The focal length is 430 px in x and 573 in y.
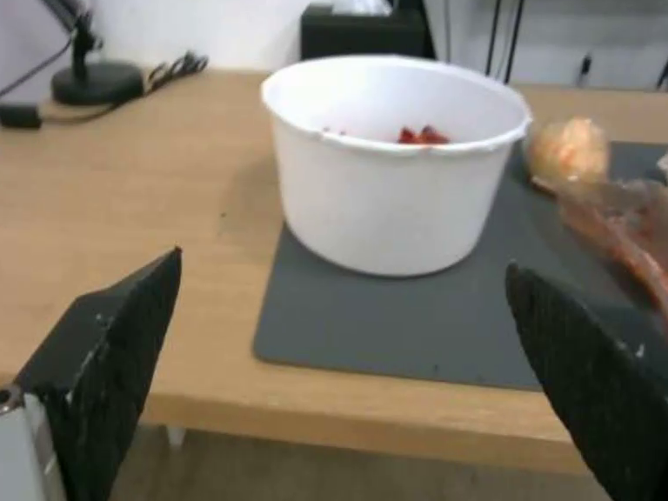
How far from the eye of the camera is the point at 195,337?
1.002 feet

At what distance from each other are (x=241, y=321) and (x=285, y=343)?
42mm

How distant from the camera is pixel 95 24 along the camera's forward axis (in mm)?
821

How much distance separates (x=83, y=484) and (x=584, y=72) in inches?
134.64

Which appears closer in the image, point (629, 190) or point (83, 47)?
point (629, 190)

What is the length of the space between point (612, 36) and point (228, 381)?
331.8 centimetres

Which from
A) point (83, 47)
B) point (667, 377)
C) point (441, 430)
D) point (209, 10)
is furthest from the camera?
point (209, 10)

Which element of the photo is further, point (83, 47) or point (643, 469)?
point (83, 47)

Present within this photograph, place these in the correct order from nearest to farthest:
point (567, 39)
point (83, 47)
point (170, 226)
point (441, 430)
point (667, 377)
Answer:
point (667, 377), point (441, 430), point (170, 226), point (83, 47), point (567, 39)

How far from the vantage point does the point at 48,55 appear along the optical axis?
80.8cm

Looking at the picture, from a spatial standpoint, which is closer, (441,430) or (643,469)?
(643,469)

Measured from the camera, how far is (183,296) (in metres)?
0.337

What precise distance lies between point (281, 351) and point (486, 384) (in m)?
0.140

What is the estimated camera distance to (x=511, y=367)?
0.296 metres

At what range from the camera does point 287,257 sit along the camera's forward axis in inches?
14.76

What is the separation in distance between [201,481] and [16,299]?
898 millimetres

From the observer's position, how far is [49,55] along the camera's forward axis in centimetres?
80.8

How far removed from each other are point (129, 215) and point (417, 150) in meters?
0.298

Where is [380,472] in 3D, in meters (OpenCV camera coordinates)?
(0.127, 0.458, 1.148)

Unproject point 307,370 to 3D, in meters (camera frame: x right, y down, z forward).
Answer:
(-0.019, 0.062, 0.288)

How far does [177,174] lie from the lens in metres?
0.492

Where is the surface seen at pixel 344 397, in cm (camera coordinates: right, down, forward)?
(0.7, 7.3, 27.6)

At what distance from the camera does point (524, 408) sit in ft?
0.899
